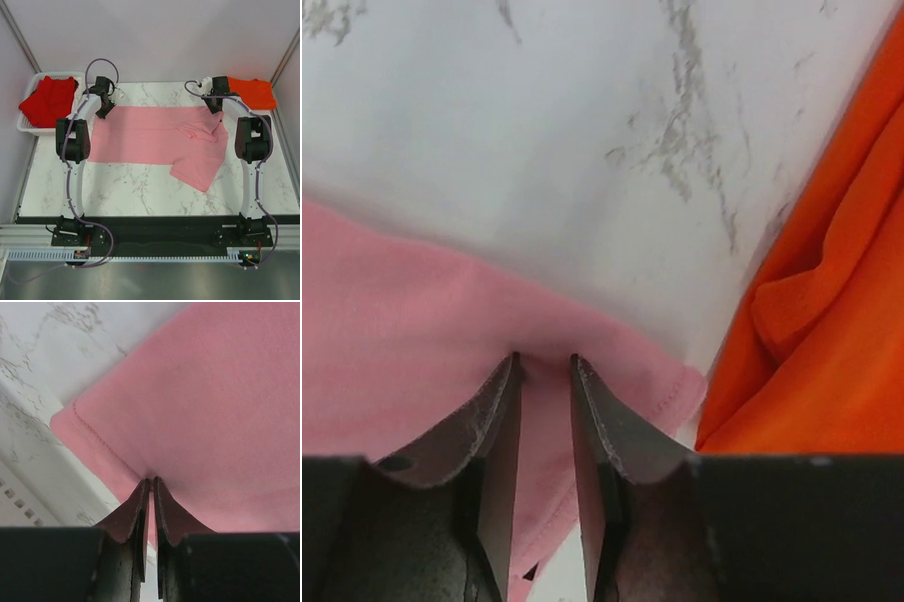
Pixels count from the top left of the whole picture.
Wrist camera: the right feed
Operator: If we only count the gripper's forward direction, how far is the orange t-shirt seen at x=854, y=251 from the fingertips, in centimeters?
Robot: 3.1 centimeters.
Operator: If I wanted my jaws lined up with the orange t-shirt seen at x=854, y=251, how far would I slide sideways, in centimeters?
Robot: Right 9.9 centimeters.
